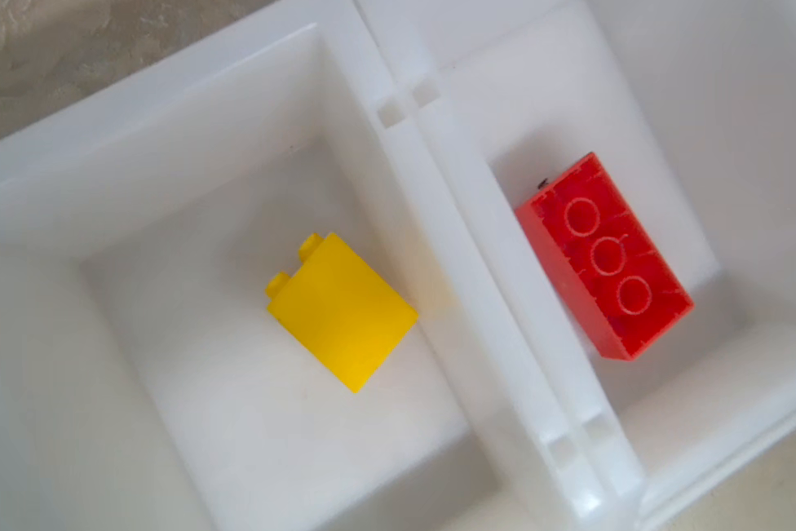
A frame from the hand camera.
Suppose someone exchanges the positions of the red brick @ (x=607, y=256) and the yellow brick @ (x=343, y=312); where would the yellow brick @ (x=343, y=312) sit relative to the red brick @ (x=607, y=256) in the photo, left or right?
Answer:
Right.
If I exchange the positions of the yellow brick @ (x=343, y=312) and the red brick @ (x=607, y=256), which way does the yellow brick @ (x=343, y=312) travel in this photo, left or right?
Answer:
Right.
